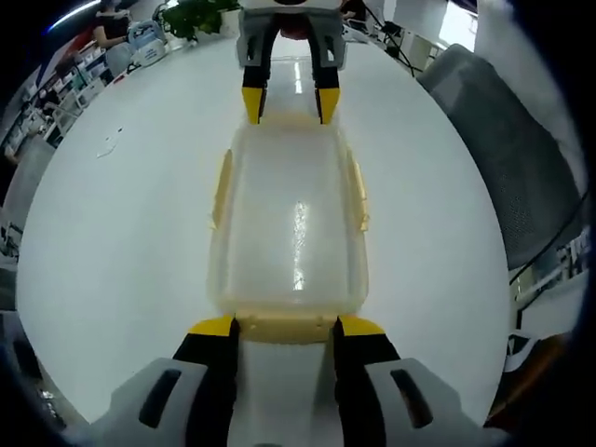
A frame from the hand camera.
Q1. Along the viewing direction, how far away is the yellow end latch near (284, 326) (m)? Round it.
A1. Approx. 0.11 m.

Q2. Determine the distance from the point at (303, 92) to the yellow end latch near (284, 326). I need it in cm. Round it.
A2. Approx. 27 cm.

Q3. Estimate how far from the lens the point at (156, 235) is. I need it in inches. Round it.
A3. Approx. 6 in.

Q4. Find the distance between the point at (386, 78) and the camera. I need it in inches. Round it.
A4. Approx. 11 in.

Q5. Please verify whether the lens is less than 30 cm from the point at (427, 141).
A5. Yes.

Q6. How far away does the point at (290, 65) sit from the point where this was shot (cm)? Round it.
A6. Approx. 27 cm.

